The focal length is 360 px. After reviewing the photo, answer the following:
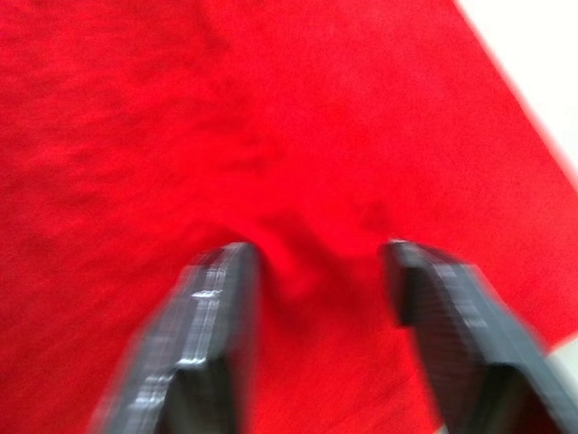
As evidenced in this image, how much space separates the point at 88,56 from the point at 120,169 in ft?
0.13

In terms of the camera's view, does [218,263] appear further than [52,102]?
No

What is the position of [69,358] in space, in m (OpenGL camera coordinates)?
(-0.053, -0.034, -0.084)

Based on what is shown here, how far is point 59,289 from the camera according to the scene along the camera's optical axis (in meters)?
0.09

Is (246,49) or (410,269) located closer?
(410,269)

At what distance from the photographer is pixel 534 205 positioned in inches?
5.04

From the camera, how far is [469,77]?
0.467 feet

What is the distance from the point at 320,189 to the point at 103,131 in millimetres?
67

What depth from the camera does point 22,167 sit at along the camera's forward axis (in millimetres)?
95

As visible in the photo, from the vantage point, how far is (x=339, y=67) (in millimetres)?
128

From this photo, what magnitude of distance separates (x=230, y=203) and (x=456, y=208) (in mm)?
77

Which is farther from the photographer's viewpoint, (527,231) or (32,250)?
(527,231)

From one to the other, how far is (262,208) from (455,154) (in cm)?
7.6

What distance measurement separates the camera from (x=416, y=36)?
5.58 inches

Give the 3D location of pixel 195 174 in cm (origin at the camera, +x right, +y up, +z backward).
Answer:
(-2.8, 1.2, -10.6)

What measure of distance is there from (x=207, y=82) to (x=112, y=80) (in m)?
0.03

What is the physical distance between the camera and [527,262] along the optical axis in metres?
0.12

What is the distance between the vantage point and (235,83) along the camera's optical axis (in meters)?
0.11

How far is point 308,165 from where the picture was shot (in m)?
0.11

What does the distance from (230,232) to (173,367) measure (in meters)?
0.05

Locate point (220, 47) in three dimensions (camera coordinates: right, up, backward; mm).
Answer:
(-23, 55, -117)
